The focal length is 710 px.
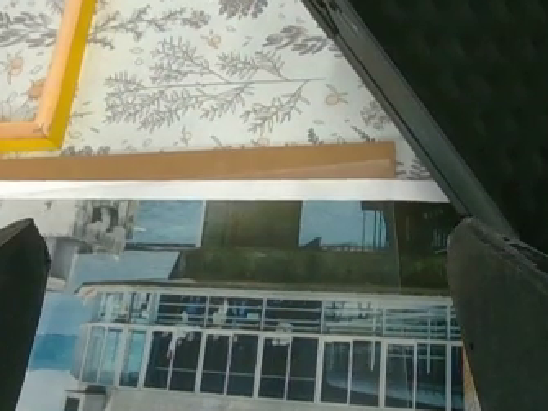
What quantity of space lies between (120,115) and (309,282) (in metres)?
0.197

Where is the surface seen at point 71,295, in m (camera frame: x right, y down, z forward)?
(-0.134, 0.059, 0.469)

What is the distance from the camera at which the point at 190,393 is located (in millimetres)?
428

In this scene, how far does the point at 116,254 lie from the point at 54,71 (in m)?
0.159

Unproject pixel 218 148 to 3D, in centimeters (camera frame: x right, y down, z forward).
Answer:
(-3.9, -4.1, 49.3)

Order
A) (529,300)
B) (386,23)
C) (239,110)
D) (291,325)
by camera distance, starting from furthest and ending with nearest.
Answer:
(239,110)
(291,325)
(386,23)
(529,300)

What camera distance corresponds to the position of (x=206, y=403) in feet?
1.390

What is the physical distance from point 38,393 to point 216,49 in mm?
269

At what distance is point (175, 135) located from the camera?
1.657ft

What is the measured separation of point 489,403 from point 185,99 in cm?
41.6

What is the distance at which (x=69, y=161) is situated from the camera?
51.3cm

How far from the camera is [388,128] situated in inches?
18.61

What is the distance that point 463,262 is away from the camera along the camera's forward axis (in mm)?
142

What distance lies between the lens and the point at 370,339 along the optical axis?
0.418 m

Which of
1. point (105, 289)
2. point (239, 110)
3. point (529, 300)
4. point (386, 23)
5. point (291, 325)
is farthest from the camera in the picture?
point (239, 110)

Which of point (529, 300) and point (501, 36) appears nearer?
point (529, 300)

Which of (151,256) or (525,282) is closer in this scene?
(525,282)

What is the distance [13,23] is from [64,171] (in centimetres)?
16.4

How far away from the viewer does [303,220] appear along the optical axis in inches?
17.90

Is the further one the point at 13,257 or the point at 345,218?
the point at 345,218

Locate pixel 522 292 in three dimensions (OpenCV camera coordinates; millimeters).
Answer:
(38, 13, 112)

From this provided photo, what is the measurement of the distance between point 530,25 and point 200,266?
242 mm

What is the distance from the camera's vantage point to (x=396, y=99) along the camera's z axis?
343 millimetres
